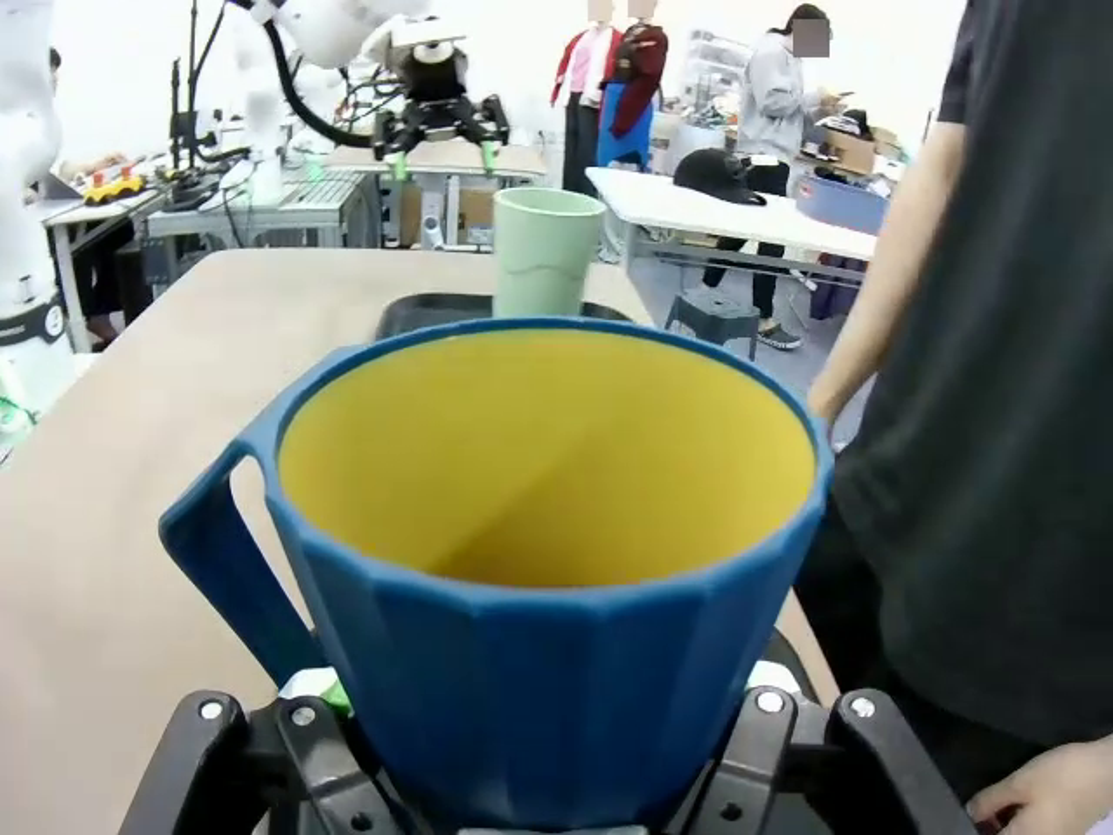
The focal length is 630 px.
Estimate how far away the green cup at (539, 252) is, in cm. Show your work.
Actual size ≈ 7.8 cm
Edges: (496, 252), (595, 252)
Apparent size = 595 - 496 = 99 px
Distance from the camera = focal length * actual size / apparent size = 630 * 7.8 / 99 = 49.6 cm
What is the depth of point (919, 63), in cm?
345.8
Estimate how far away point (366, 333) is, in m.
0.612
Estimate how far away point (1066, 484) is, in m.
0.254
